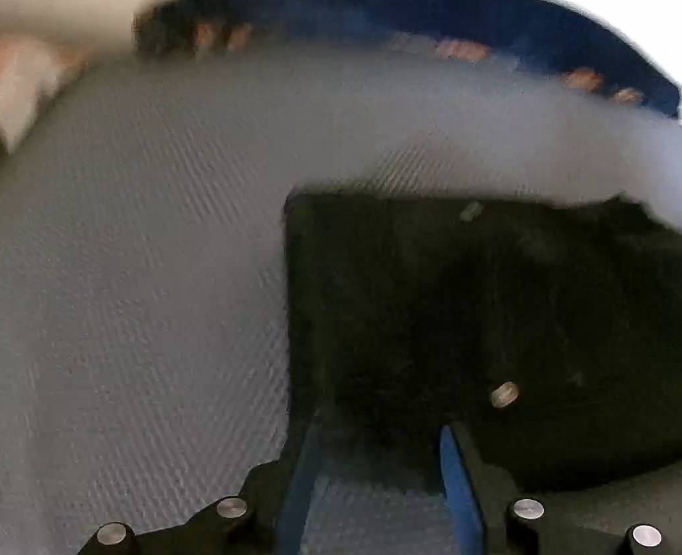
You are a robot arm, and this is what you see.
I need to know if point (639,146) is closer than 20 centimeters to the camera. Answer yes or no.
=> no
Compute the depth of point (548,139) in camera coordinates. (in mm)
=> Somewhere near 392 millimeters.
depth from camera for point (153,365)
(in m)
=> It's about 0.224 meters away.
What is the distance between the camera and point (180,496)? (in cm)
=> Close to 18.3 centimeters.
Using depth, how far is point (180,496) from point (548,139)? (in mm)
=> Straight line: 462 millimeters.
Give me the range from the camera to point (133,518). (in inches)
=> Roughly 6.8 inches from the viewpoint.
